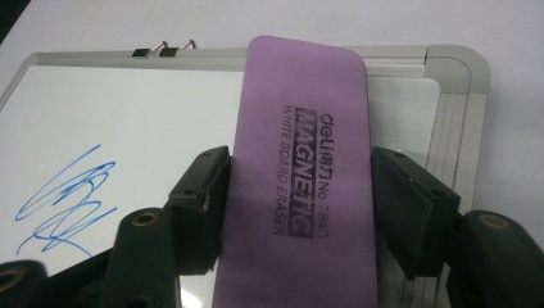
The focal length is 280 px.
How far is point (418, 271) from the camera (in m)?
0.07
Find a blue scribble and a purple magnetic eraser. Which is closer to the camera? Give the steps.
Blue scribble: pixel (78, 216), depth ~ 19.1 cm
Purple magnetic eraser: pixel (297, 259), depth ~ 8.1 cm
Depths: 8.1 < 19.1
Answer: purple magnetic eraser
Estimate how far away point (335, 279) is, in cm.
8.0
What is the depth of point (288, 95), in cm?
9.9
